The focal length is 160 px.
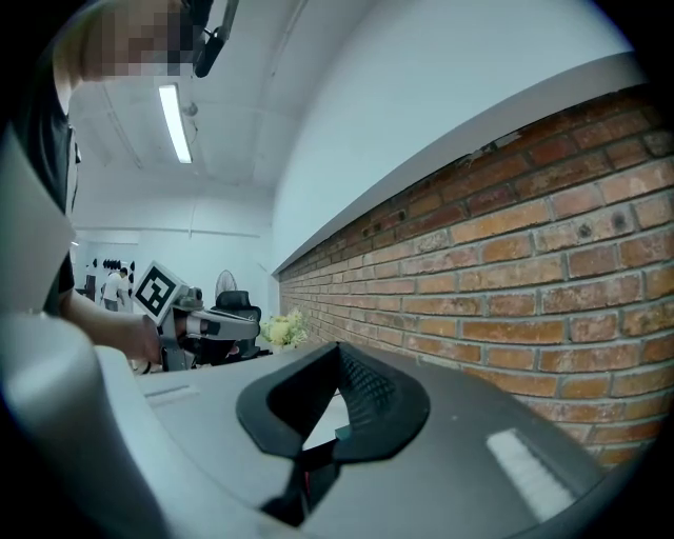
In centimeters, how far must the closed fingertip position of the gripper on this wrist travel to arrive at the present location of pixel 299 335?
33.1

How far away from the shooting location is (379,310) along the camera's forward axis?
1.879ft

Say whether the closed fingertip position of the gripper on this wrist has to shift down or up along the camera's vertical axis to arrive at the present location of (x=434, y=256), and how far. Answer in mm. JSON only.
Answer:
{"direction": "up", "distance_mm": 81}

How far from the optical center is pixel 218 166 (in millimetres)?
2035

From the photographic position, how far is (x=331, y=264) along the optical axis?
93.5 cm

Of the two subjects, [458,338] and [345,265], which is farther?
[345,265]

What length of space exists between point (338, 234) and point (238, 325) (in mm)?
730

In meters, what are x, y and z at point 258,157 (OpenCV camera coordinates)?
(-1.282, -1.718, 2.044)

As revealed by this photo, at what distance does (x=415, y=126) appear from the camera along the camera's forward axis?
0.279 meters

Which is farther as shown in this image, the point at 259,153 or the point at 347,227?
the point at 259,153

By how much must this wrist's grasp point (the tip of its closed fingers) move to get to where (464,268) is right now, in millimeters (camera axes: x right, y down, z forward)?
(306, -47, 217)

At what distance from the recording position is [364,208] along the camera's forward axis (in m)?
0.565

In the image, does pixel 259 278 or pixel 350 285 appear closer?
pixel 350 285

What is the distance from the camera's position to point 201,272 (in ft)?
6.895

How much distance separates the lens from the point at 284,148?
1962 millimetres

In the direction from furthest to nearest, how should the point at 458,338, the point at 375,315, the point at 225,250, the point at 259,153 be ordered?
the point at 225,250
the point at 259,153
the point at 375,315
the point at 458,338

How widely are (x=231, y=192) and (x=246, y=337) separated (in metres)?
3.323

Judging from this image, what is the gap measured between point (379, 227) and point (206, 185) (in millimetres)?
3391

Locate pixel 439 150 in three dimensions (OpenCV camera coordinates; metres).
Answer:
(0.219, -0.257, 0.269)

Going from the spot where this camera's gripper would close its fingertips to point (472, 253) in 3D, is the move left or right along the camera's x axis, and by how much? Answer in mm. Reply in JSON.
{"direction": "right", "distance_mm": 317}

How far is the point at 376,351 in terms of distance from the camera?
9.2cm

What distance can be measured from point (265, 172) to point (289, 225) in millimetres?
1848

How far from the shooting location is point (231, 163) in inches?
80.53

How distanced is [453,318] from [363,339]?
39.4 centimetres

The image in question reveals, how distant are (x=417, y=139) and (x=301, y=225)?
0.842m

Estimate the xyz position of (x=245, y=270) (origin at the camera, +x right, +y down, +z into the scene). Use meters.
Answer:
(-1.609, 0.060, 2.477)

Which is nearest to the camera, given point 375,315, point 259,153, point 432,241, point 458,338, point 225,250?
point 458,338
